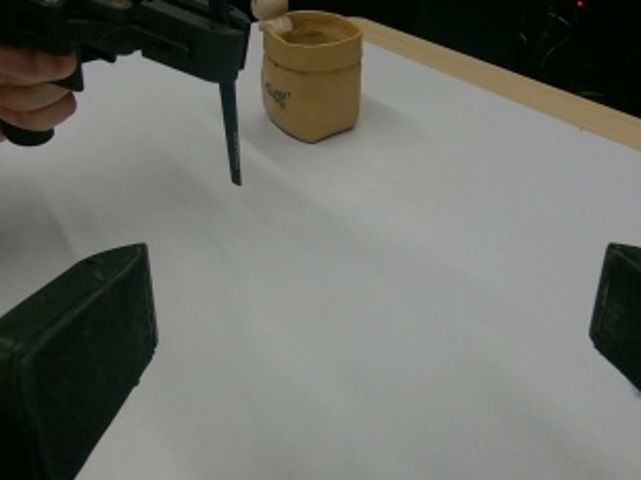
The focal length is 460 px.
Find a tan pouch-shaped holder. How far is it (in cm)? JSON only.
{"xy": [310, 76], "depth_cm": 31.7}
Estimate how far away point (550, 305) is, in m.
0.233
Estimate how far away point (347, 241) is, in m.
0.271
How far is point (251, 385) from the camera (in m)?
0.202
